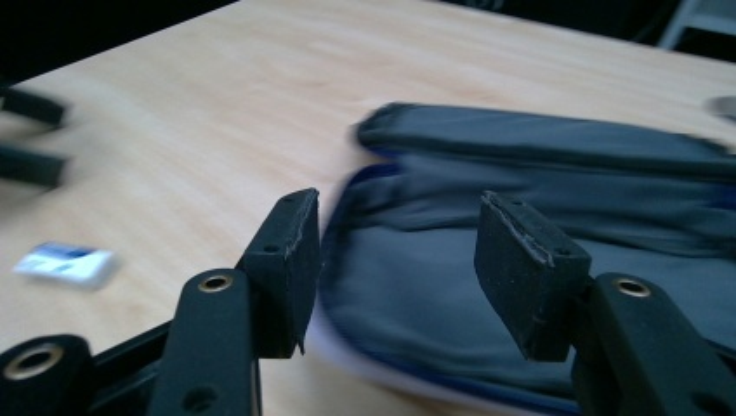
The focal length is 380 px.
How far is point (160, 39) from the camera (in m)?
0.409
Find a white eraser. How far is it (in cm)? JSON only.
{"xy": [77, 264], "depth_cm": 19.4}
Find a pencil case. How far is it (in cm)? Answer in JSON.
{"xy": [629, 184], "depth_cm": 19.6}
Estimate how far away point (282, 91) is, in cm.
32.6
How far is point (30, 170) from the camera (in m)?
0.233
